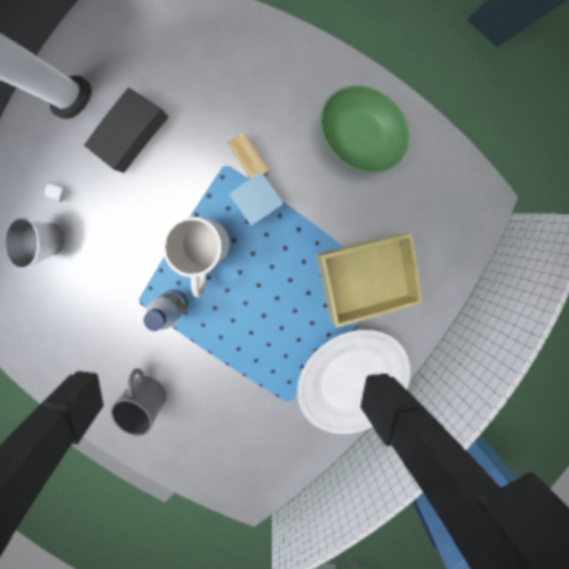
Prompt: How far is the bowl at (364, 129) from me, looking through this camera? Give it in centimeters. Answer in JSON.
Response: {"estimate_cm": 44.3}

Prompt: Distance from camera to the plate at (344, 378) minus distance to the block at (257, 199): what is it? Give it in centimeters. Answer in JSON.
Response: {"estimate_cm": 11.5}

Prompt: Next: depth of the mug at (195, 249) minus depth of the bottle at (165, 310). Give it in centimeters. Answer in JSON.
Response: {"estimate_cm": 6.9}

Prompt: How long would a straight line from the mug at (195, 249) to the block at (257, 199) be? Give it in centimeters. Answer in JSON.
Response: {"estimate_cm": 13.3}

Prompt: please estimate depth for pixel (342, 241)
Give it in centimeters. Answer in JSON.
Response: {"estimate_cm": 47.8}

